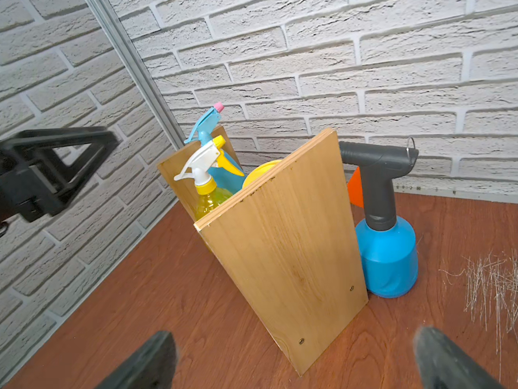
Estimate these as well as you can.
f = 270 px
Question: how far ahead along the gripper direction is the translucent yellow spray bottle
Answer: 32.6 centimeters

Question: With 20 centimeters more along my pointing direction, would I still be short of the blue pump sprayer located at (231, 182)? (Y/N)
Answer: Y

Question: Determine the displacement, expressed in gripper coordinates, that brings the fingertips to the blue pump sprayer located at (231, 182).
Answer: left 12.6 centimeters, down 11.2 centimeters and forward 38.0 centimeters

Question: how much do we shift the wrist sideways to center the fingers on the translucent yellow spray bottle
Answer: left 14.3 centimeters

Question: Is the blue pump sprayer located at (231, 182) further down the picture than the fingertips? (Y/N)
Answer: N

